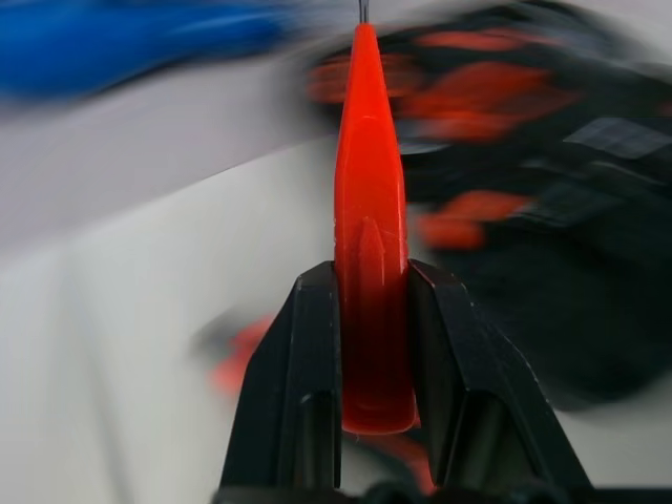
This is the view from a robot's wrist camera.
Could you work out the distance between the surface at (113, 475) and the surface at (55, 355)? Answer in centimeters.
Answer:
~6.9 centimeters
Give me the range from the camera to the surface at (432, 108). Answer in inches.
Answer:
~10.4 inches
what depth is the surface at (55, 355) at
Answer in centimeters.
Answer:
~19.8 centimeters
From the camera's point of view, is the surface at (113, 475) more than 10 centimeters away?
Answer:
yes
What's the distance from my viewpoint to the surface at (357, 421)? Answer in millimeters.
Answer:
~84 millimeters
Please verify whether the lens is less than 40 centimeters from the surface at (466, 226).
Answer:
yes
